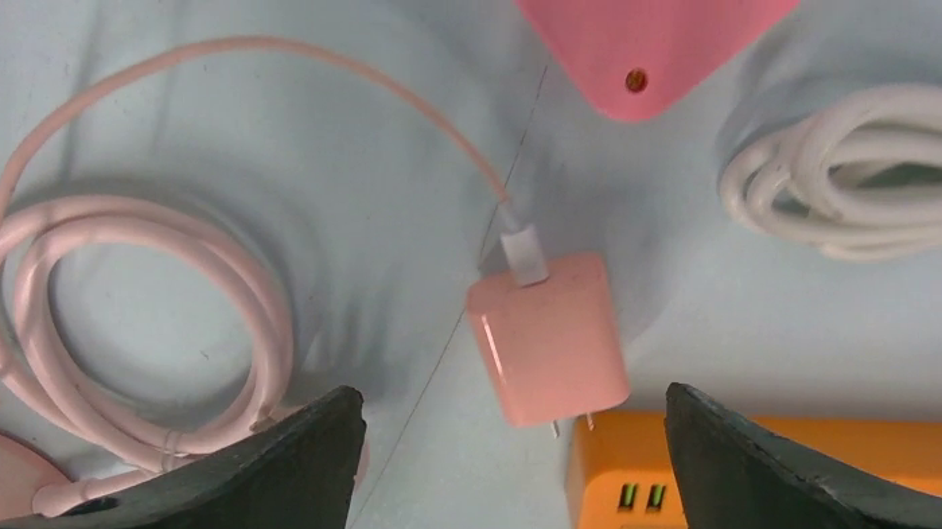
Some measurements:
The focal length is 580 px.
If the robot finishes with the orange power strip @ [855, 447] and moves on to the pink charger plug @ [548, 337], is its sideways motion in the image to the right or left? Left.
If the robot turned its wrist camera as little as possible so that the orange power strip @ [855, 447] just slipped out of view, would it turn right or left? Left.
A caption banner slides in from one edge of the photo. From which edge, bottom or top, must it come to cover the orange power strip @ [855, 447] before the pink charger plug @ [548, 337]? Bottom.
